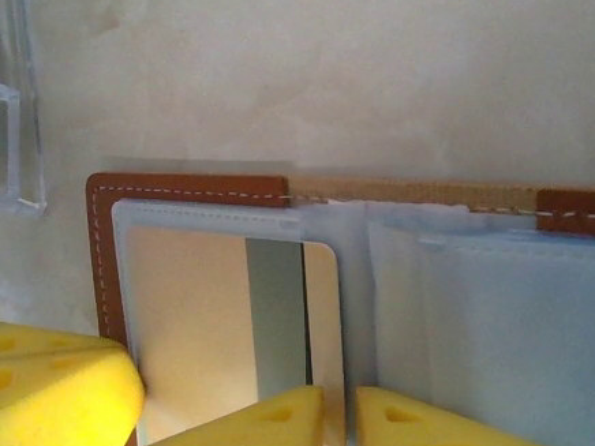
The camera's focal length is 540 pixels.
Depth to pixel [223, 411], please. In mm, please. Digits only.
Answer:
114
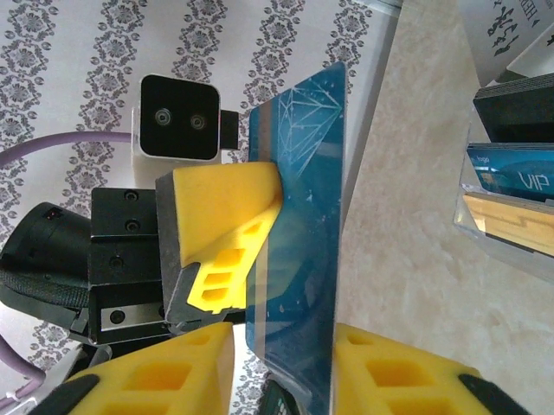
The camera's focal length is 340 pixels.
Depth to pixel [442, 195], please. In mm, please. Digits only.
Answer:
374
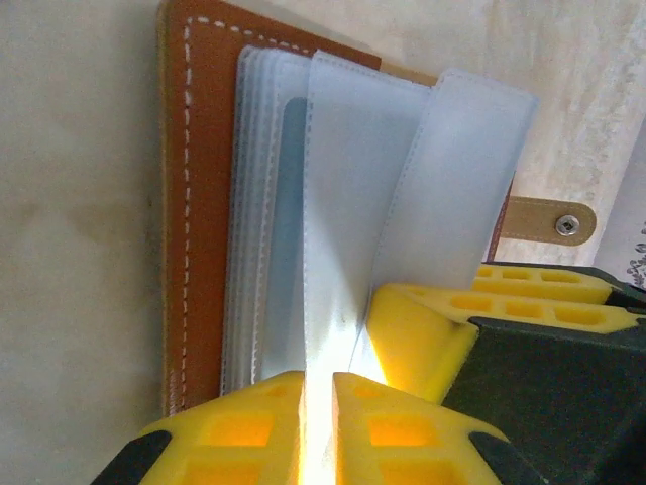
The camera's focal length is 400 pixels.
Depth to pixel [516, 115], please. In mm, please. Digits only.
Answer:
96
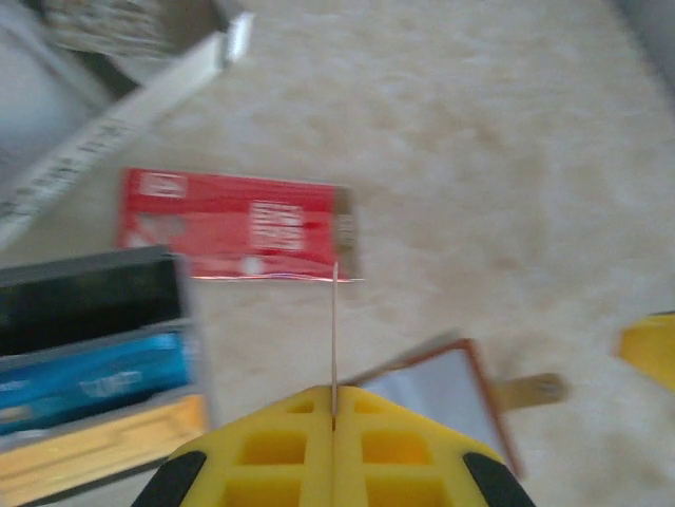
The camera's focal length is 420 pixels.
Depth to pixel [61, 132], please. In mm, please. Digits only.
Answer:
236
